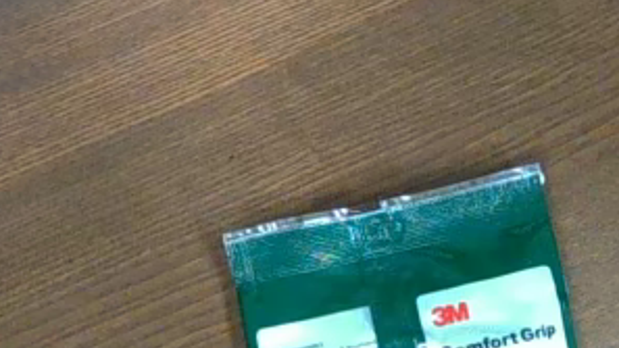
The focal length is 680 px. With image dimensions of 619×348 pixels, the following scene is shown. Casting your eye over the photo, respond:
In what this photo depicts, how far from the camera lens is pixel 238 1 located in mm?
332

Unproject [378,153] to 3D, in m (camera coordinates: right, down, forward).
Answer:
(0.033, -0.010, 0.313)

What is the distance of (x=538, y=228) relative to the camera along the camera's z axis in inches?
11.35

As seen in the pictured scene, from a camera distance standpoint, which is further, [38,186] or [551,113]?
[38,186]

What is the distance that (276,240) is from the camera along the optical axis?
0.307m

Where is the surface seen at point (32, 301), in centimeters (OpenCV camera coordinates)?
(-12.4, 5.8, 32.5)

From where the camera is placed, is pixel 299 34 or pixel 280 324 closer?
pixel 280 324

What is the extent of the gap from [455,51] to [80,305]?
8.19 inches

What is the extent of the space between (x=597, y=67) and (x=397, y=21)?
0.320 ft

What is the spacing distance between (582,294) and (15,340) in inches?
10.09

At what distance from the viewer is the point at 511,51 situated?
1.021ft

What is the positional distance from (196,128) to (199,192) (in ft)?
0.100

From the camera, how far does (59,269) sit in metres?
0.326

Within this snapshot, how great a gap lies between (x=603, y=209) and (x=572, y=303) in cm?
4.5

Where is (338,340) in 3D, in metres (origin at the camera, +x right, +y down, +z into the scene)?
(0.013, 0.071, 0.290)

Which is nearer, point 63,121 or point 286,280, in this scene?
point 286,280

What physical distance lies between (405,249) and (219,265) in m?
0.085

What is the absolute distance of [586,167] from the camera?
29.9cm

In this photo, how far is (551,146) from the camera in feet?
0.993

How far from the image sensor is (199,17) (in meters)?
0.334

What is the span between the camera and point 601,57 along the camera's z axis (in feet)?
1.000
